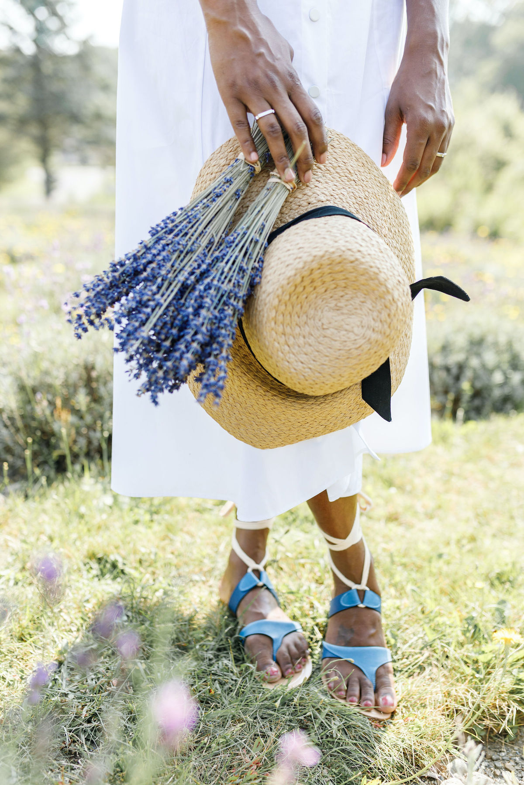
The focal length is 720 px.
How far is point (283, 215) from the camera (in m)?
0.808
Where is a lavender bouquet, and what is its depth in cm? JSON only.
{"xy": [186, 284], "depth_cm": 73.2}
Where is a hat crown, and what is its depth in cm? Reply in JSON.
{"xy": [326, 305], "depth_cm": 74.8}
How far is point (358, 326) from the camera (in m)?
0.740
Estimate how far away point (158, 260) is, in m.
0.744
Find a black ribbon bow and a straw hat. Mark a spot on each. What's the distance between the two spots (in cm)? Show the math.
Black ribbon bow: at (383, 373), depth ≈ 80.9 cm
Straw hat: at (320, 307), depth ≈ 74.8 cm
Gap in the image plane ≈ 10.1 cm
Depth gap = 80.9 - 74.8 = 6.1 cm
Straight-line distance = √(gap in the image plane² + depth gap²) = √(10.1² + 6.1²) = 11.8 cm
